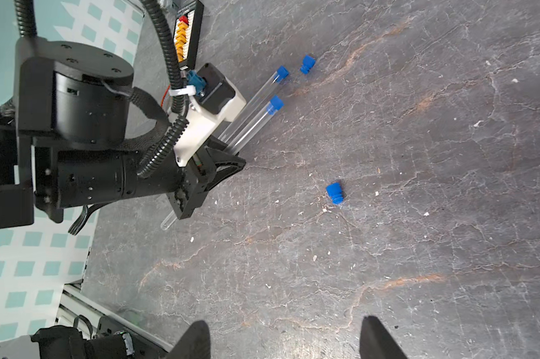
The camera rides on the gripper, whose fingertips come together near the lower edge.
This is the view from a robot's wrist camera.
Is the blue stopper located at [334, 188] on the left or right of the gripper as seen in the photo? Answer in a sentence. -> From the hand's current position, the blue stopper located at [334, 188] is to the right.
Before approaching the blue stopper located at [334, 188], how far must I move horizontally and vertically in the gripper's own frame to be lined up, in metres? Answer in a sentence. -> Aligning the claw with the blue stopper located at [334, 188] in the gripper frame takes 0.060 metres to the right and 0.068 metres down.
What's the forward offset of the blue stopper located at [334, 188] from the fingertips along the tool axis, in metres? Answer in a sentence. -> The gripper's remaining advance to be level with the blue stopper located at [334, 188] is 0.235 metres.
